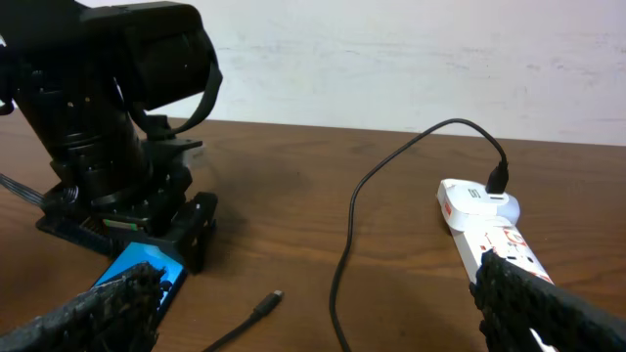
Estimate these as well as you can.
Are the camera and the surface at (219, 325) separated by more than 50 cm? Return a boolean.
False

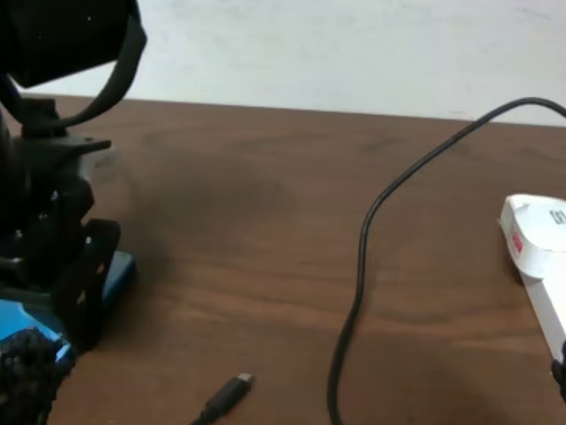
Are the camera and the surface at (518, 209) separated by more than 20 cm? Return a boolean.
True

